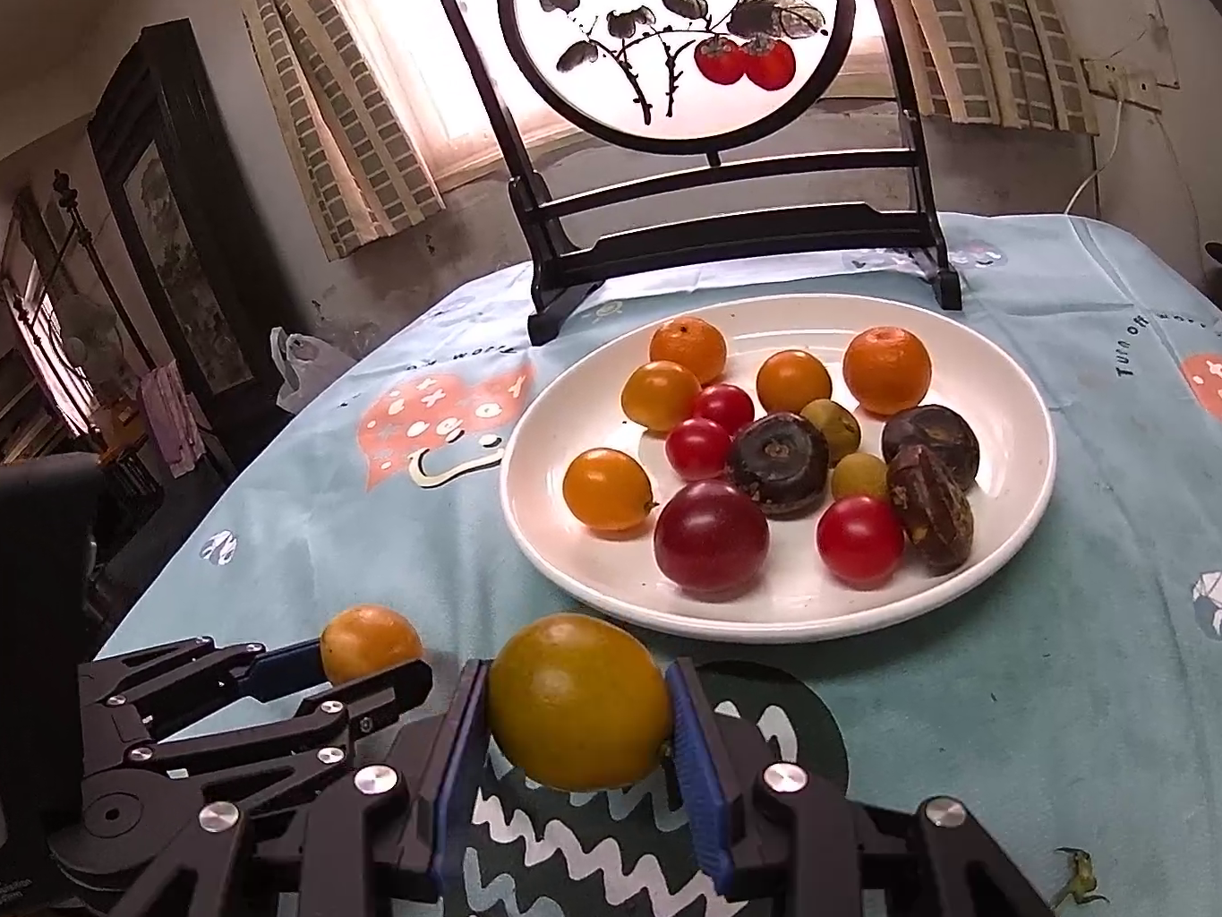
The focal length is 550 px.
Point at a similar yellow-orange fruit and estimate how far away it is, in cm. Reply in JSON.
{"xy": [579, 713], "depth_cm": 10.8}
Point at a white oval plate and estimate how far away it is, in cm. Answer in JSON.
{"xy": [542, 534], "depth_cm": 22.4}
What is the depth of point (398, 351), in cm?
55.7
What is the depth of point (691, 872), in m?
0.134
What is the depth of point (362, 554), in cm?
30.1
